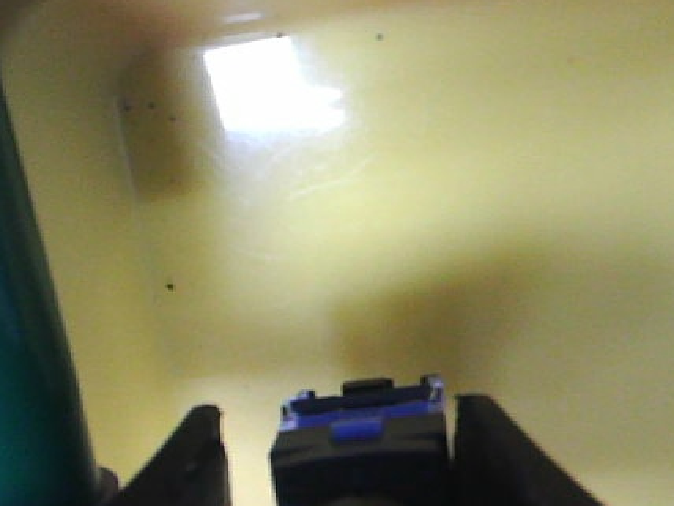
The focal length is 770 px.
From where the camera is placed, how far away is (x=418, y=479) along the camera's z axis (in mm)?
108

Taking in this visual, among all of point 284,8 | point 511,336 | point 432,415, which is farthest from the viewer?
point 511,336

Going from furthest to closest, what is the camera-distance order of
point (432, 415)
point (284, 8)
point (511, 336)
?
point (511, 336) > point (284, 8) > point (432, 415)

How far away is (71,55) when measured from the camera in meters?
0.142

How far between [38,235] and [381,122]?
0.244 ft

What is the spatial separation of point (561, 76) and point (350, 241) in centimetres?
5.4

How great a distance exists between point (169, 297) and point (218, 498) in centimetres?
7.7

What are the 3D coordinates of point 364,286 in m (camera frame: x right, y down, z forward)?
(0.006, 0.007, 0.169)

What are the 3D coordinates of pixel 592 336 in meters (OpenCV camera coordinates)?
(0.055, 0.018, 0.168)

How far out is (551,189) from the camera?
0.161m

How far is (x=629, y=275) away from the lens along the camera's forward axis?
164mm

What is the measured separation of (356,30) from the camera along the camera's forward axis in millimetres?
155

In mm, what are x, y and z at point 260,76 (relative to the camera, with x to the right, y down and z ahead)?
(-16, -36, 159)

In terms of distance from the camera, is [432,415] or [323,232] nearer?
[432,415]

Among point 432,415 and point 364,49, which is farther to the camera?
point 364,49

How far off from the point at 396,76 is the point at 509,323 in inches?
2.29

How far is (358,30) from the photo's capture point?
0.509 feet

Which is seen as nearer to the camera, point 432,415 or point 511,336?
point 432,415

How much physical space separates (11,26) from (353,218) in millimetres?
74

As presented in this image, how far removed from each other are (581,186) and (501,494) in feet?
0.289

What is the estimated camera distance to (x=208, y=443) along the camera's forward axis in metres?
0.100

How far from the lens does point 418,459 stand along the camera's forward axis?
0.108m

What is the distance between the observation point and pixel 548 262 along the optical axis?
0.165 metres
